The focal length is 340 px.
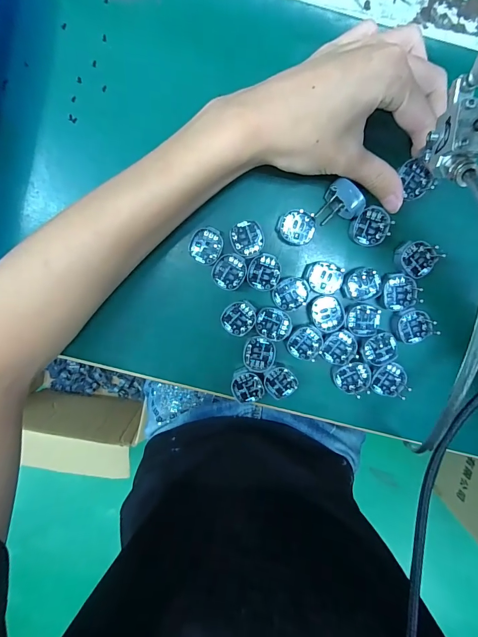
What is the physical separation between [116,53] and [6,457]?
0.939 ft

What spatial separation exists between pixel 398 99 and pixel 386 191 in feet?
0.188

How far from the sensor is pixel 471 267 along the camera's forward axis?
0.280m

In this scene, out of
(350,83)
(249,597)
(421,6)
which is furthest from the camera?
(421,6)

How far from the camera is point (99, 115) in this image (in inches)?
10.10

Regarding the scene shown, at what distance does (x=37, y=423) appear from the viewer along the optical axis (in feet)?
2.677

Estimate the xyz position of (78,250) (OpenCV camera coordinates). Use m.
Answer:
(-0.098, -0.041, 0.209)

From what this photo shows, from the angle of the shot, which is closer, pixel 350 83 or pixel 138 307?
pixel 350 83

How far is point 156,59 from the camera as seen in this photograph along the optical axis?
24.7 centimetres

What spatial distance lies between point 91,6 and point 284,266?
9.01 inches

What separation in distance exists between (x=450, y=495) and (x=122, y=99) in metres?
1.234

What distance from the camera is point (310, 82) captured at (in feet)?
0.640

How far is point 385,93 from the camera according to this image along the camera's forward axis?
197 millimetres

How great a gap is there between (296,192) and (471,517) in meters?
1.096

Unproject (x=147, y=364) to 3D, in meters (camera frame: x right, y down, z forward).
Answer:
(-0.078, 0.039, 0.289)

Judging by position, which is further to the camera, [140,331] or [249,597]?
[140,331]

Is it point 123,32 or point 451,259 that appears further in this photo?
point 451,259

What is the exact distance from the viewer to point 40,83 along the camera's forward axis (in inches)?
9.91

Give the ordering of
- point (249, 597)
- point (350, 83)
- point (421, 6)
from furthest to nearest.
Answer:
point (421, 6)
point (249, 597)
point (350, 83)

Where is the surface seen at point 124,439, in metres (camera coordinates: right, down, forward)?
(-0.281, 0.296, 0.833)

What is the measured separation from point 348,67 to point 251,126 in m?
0.061

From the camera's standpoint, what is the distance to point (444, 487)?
102.3 cm

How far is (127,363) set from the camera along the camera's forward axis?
11.28 inches
